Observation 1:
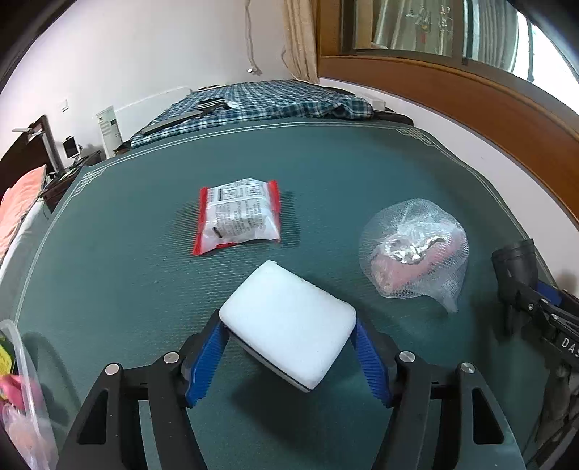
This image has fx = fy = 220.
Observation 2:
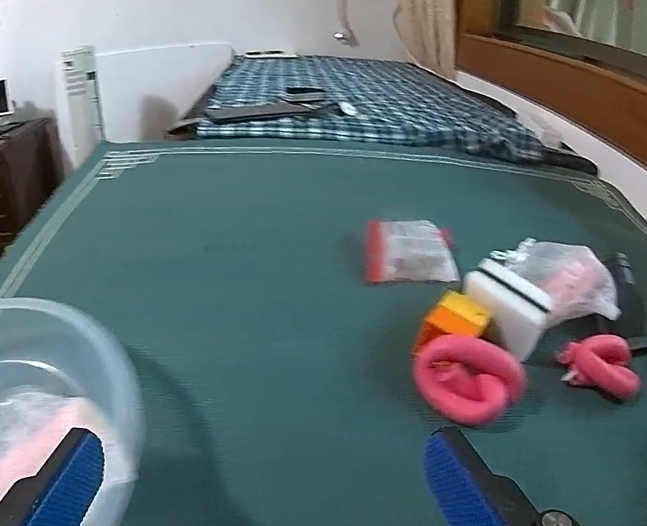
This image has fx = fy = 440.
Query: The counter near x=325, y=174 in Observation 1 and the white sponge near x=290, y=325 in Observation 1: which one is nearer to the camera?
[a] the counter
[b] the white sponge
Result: [b] the white sponge
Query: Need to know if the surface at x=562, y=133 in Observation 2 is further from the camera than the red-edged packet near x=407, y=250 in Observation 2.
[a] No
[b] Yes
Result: [b] Yes
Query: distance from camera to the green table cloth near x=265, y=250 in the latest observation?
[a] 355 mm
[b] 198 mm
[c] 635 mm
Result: [a] 355 mm
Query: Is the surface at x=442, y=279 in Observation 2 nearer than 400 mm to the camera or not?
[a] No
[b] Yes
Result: [b] Yes
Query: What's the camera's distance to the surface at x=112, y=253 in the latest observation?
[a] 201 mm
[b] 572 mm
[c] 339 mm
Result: [c] 339 mm
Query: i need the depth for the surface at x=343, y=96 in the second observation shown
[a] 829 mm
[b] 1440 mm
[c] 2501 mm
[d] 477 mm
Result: [a] 829 mm
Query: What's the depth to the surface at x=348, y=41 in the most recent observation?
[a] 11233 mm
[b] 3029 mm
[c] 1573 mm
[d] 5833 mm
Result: [c] 1573 mm
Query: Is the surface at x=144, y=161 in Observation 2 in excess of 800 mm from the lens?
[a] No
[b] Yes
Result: [a] No
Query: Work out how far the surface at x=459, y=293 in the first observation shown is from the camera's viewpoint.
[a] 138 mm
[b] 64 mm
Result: [a] 138 mm
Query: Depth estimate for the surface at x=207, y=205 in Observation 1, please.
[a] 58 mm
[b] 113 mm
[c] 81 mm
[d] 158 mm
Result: [d] 158 mm
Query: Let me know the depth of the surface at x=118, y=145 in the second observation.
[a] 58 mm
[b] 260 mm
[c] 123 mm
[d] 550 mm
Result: [d] 550 mm
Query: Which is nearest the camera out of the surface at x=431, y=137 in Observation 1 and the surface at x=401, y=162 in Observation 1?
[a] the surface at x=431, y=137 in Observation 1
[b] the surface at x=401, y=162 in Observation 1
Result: [b] the surface at x=401, y=162 in Observation 1
